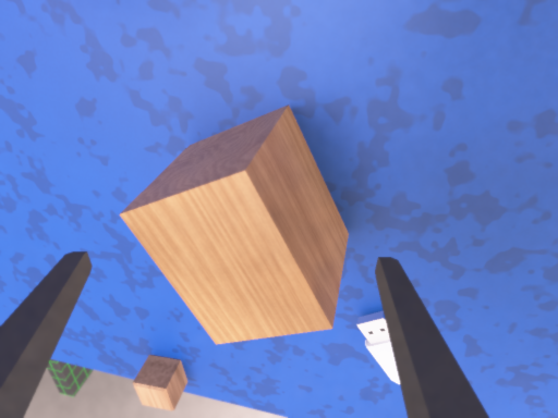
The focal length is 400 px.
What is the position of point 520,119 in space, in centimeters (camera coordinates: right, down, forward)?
(6.8, -2.5, 11.3)

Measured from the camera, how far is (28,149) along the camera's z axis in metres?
0.16

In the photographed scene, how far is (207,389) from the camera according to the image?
231 millimetres

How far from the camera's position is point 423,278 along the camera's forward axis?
151 millimetres

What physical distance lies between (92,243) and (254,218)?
0.12 m

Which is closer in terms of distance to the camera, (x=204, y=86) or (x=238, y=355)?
(x=204, y=86)

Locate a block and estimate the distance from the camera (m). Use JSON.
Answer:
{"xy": [246, 232], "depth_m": 0.100}

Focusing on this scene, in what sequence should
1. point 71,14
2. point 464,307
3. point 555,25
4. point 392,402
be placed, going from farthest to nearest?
point 392,402 > point 464,307 > point 71,14 > point 555,25

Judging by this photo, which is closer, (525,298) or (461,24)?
(461,24)

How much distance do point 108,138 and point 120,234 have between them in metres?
0.05

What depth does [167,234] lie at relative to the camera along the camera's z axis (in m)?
0.11

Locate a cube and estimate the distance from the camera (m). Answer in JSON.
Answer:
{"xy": [160, 382], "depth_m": 0.209}

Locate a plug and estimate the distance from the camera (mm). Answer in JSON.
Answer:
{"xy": [378, 342], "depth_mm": 167}

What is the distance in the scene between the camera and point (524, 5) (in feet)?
0.32

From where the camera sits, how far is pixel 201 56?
125 millimetres

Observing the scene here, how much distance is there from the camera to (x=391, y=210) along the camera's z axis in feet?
0.46

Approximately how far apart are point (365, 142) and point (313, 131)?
17mm

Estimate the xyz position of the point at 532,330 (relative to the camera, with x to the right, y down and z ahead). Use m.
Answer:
(0.096, 0.046, 0.152)

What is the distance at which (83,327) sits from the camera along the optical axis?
227mm

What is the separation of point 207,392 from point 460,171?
0.614ft
